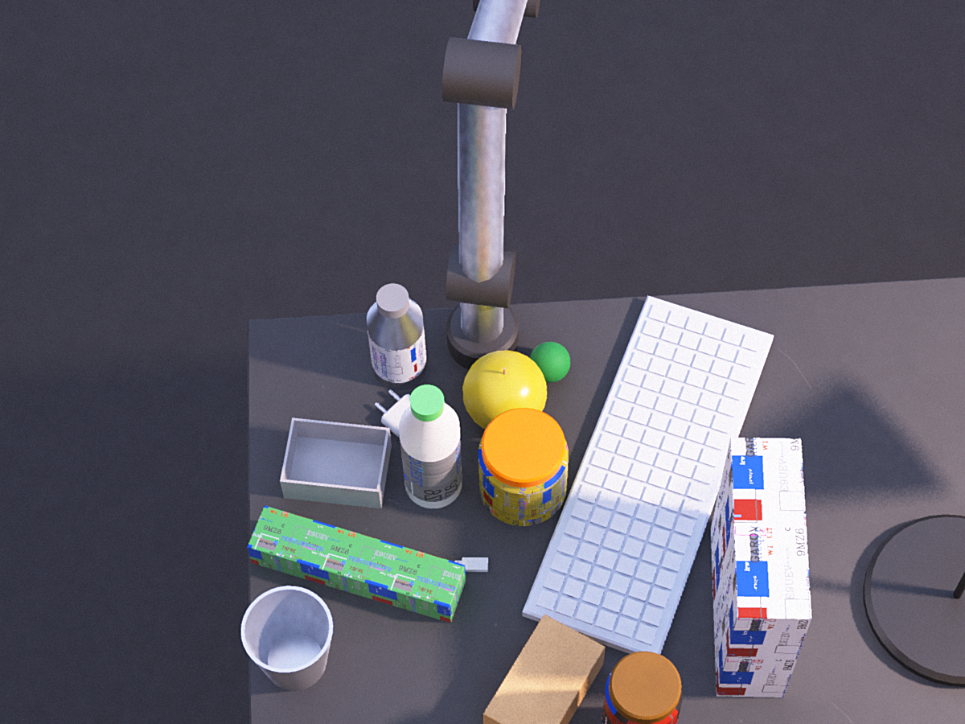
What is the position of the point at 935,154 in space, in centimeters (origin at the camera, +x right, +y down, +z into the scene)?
(67.4, -30.8, 296.1)

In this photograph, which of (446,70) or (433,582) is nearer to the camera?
(446,70)

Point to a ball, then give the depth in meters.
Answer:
[552, 360], 1.912 meters

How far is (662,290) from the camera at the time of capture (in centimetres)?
285.4

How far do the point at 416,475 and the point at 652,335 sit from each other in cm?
28.9

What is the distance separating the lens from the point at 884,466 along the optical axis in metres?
1.895

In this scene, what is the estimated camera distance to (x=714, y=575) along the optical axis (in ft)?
5.977

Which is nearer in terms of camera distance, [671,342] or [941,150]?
[671,342]

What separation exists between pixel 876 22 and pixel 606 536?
1500 mm

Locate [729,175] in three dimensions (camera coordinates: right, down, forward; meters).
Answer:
(0.366, -0.276, 2.948)

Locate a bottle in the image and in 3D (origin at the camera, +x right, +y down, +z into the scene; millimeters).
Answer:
(430, 449), at (-46, 78, 1775)

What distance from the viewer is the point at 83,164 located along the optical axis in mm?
2973

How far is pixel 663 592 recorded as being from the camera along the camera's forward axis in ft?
5.963

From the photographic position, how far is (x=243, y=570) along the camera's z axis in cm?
265.2

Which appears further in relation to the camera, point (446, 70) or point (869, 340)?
point (869, 340)

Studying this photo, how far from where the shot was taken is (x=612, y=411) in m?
1.908

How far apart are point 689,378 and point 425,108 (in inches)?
47.10

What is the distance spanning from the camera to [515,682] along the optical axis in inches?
68.81

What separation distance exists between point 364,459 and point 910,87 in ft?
4.747
